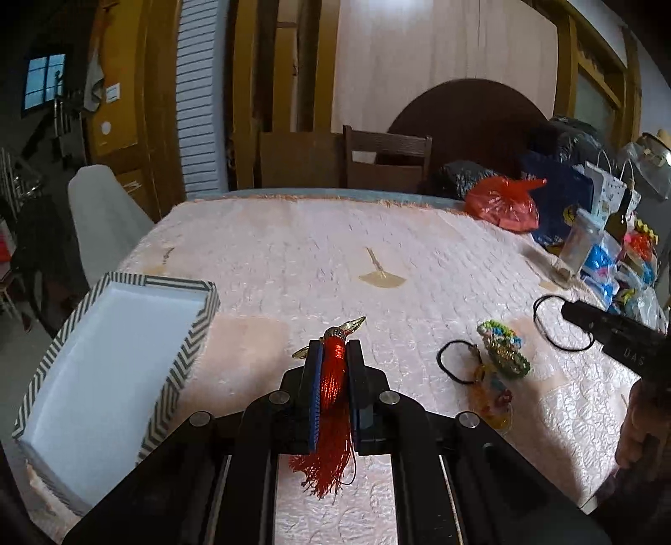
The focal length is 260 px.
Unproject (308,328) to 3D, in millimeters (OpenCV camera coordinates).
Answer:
(-33, 57, 307)

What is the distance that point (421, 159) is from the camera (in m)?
1.016

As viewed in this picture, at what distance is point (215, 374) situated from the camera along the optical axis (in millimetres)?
242

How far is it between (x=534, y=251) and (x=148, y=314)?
80.4 centimetres

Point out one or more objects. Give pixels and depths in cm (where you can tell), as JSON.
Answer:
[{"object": "gold metal cap", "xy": [350, 326]}, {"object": "black elastic", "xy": [454, 360], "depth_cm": 27.8}, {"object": "pink quilted tablecloth", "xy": [377, 260], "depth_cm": 43.4}, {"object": "red tassel ornament", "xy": [331, 402], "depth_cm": 9.7}]

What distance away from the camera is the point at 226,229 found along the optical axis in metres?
0.490

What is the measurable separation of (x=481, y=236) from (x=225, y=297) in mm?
565

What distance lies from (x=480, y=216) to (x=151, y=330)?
765 millimetres

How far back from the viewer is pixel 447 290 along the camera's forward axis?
1.255ft

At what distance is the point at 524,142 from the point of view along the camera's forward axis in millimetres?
1014

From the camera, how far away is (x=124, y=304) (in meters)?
0.297

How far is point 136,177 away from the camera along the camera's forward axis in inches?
33.29

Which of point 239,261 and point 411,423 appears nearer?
point 411,423

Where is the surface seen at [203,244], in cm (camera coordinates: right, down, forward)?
(-25.1, -7.1, 44.1)

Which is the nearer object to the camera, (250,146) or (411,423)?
(411,423)

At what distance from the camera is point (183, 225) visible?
50.1 centimetres

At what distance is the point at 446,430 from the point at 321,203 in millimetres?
600
